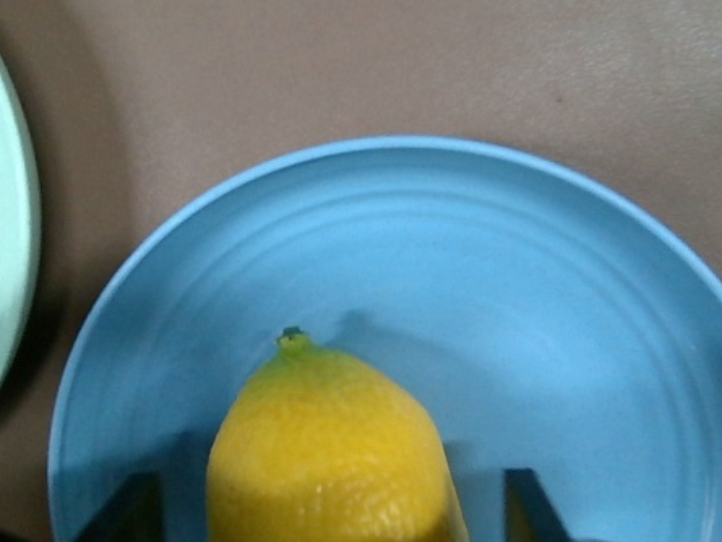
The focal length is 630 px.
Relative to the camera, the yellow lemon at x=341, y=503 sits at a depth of 0.133 m.
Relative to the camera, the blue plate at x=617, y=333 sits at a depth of 0.158 m.
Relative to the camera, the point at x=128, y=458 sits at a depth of 0.179 m.
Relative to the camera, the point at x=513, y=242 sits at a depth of 0.157 m.
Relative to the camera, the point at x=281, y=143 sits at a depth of 0.172 m.
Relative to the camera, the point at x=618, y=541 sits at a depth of 0.169 m.
